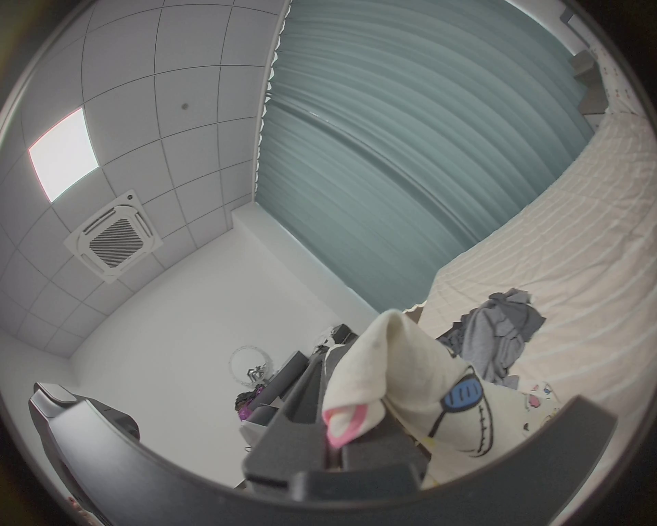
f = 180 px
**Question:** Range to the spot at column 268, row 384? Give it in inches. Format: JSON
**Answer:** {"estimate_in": 63.5}

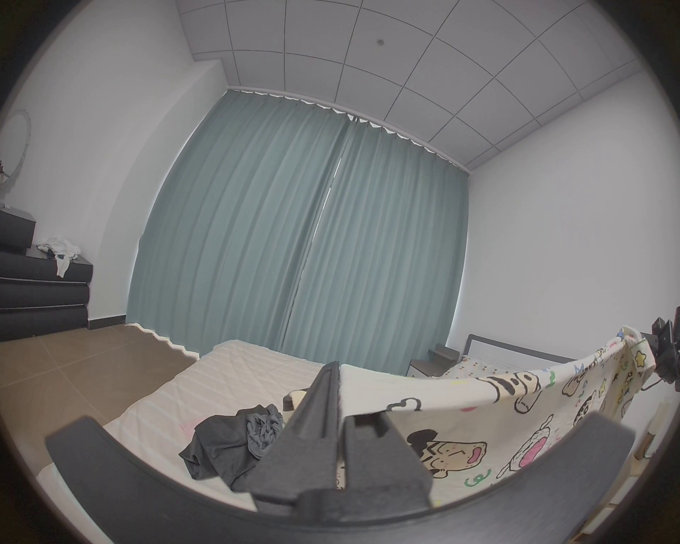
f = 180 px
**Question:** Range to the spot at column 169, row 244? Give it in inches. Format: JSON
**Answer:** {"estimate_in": 50.7}

